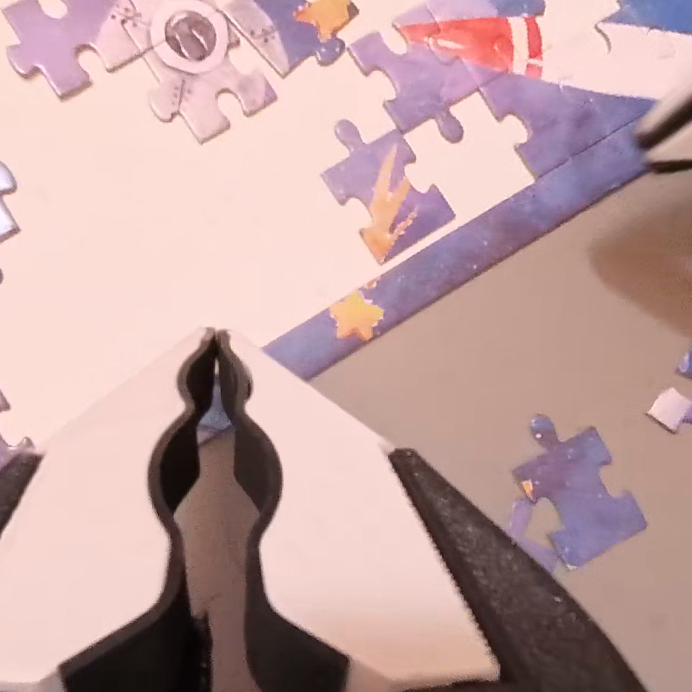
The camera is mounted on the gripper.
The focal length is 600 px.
What's the distance to point 185,477 from the camera position in inches? Roughly is fine. Just the number.
4

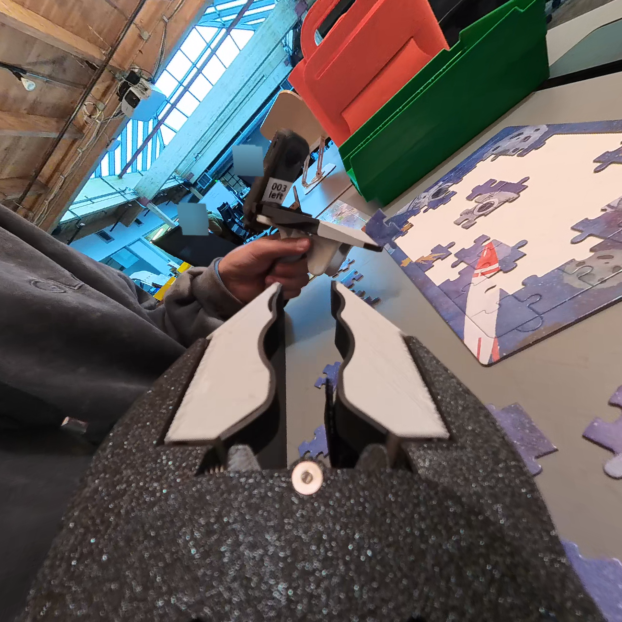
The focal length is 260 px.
What's the distance to point 525,314 from the camera position in inches? Roughly is fine. Just the number.
7

